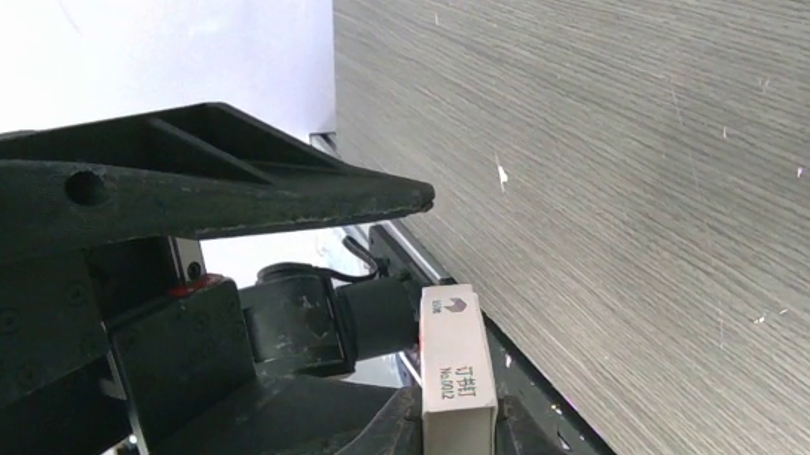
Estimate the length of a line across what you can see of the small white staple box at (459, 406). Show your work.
Actual span ~ 1.4 cm
Edges: (424, 408), (497, 405)
Span in pixels = sqrt((497 - 424)**2 + (408 - 405)**2) = 73 px
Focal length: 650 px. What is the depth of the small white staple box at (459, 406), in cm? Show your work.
Depth = focal length * actual span / span in pixels = 650 * 1.4 / 73 = 12.5 cm
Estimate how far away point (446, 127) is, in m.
0.44
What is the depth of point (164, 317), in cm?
18.6
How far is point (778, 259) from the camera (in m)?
0.23
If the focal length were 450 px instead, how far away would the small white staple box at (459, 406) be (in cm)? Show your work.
Depth = focal length * actual span / span in pixels = 450 * 1.4 / 73 = 8.6 cm
